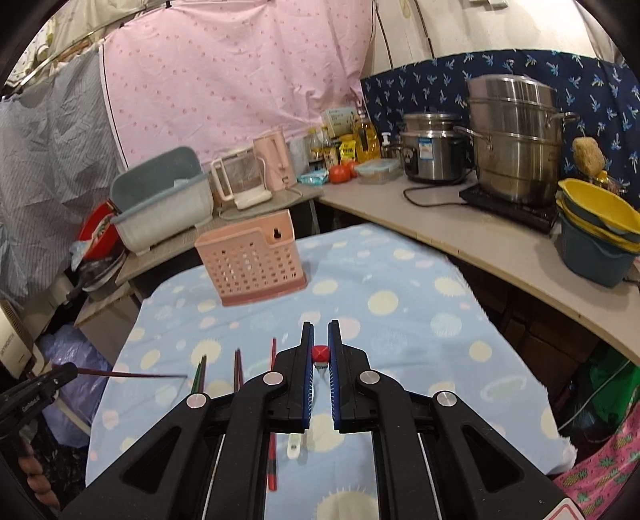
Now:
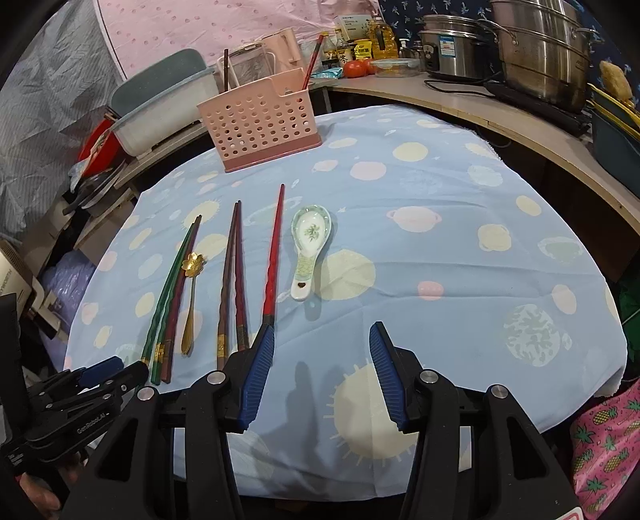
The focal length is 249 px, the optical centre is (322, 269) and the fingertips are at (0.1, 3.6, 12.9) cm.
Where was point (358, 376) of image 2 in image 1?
[331, 500]
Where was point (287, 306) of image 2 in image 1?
[284, 454]
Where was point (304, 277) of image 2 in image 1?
[295, 440]
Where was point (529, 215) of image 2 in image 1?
[478, 363]
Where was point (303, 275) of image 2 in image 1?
[295, 439]
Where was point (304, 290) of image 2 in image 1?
[295, 451]
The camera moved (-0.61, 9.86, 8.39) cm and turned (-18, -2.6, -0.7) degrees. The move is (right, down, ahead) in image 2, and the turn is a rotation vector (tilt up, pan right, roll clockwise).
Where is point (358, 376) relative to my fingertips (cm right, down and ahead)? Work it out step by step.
Match in image 1: (331, 500)
Lens distortion: too large to triangulate
Estimated depth: about 14.4 cm
Right of the camera: about 2.3 cm
Down from the camera: about 6.7 cm
Offset = (right, down, depth) - fingertips = (2.3, 6.7, 14.4) - (0.1, 3.6, 12.9) = (2.2, 3.1, 1.5) cm
If I closed now, would that point be between the fingertips? no
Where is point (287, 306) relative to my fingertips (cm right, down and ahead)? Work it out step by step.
Match in image 1: (284, 454)
Lens distortion: too large to triangulate
Estimated depth: about 19.0 cm
Right of the camera = (x - centre x) * depth / focal length = (287 - 322) * 19.0 / 249 = -2.7 cm
Down from the camera = (y - centre y) * depth / focal length = (306 - 269) * 19.0 / 249 = 2.8 cm
Offset = (right, down, depth) - fingertips = (-2.7, 2.8, 19.0) - (0.1, 3.6, 12.9) = (-2.8, -0.8, 6.1) cm
If I closed now, would that point be between the fingertips? no
